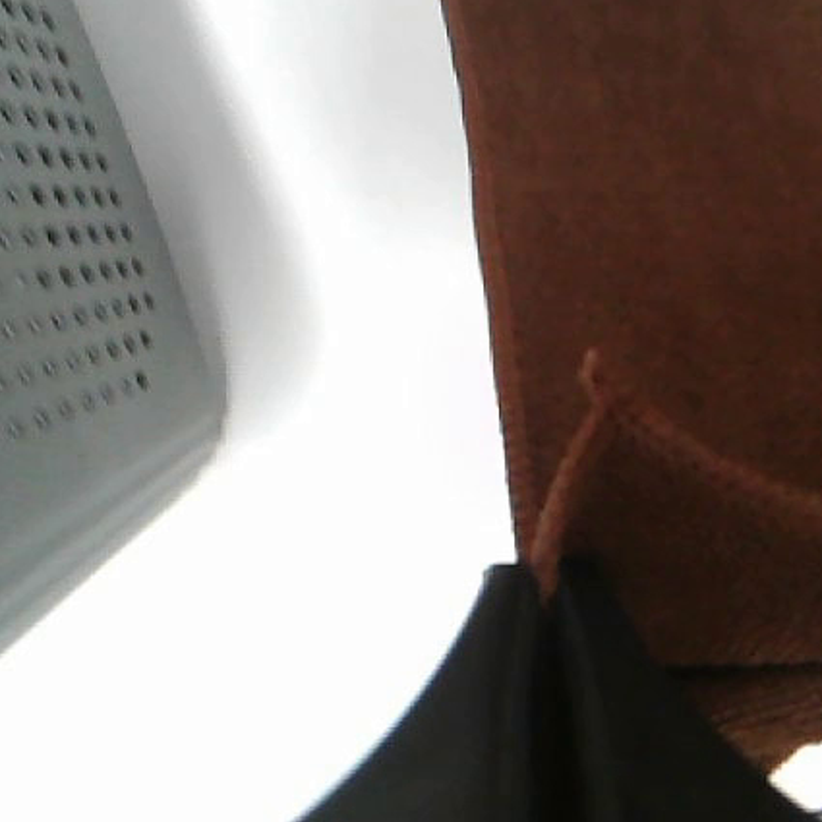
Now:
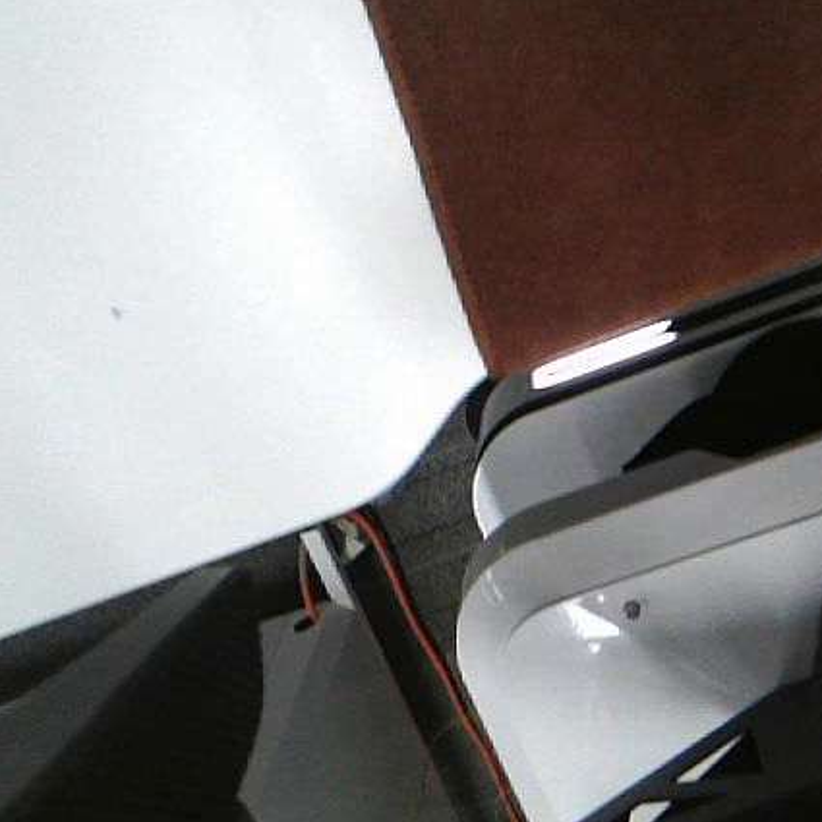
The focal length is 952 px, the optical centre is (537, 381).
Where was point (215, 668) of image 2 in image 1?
on the gripper
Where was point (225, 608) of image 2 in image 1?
on the gripper
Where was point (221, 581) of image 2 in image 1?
on the gripper
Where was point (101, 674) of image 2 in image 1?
on the gripper
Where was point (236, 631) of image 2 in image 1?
on the gripper
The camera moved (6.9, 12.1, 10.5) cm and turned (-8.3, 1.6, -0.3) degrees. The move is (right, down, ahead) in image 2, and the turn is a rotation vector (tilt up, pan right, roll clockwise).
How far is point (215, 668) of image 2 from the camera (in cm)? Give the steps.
Same point in image 1: it moves with the camera, so can't triangulate
Depth: about 10.4 cm
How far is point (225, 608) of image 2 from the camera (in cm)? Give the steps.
Same point in image 1: it moves with the camera, so can't triangulate
Depth: about 10.6 cm
